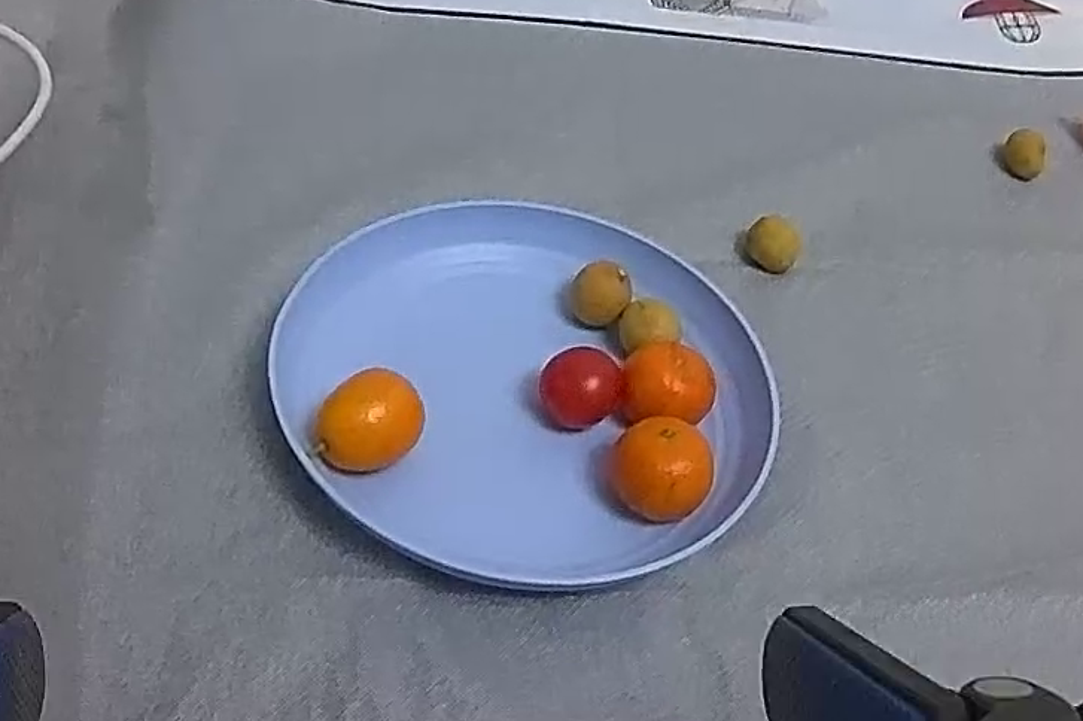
The picture puts the tomato at (x=578, y=391) at a depth of 410 mm.
Side to side, the width of the blue plate is about 193 mm.
For the yellow fruit at (x=371, y=417), the width is 40 mm.
Checking the yellow fruit at (x=371, y=417) against the blue plate, the farther from the camera turns out to be the blue plate.
